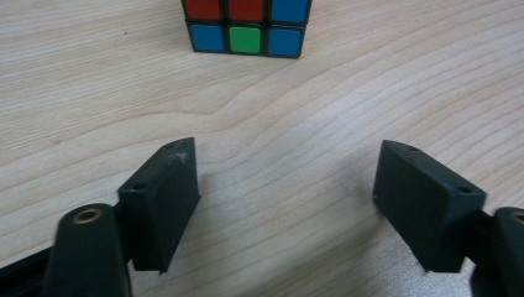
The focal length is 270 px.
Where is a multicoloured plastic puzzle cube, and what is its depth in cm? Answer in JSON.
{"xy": [242, 27], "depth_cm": 12.4}
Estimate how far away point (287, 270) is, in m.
0.092
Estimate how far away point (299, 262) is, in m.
0.093
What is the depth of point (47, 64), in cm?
13.5
